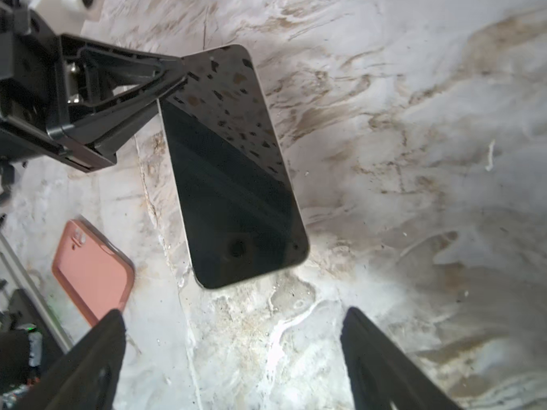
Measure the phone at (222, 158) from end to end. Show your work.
Actual span ≈ 14.6 cm
Opposite edges: (192, 55), (256, 276)
Apparent span = sqrt((256 - 192)^2 + (276 - 55)^2) = 230 px
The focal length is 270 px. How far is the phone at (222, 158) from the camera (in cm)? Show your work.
Distance from the camera = focal length * actual span / apparent span = 270 * 14.6 / 230 = 17.1 cm
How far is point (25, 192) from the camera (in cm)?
47.8
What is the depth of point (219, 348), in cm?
22.2
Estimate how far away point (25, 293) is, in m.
0.397
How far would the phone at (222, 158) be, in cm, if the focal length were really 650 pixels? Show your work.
Distance from the camera = focal length * actual span / apparent span = 650 * 14.6 / 230 = 41.3 cm
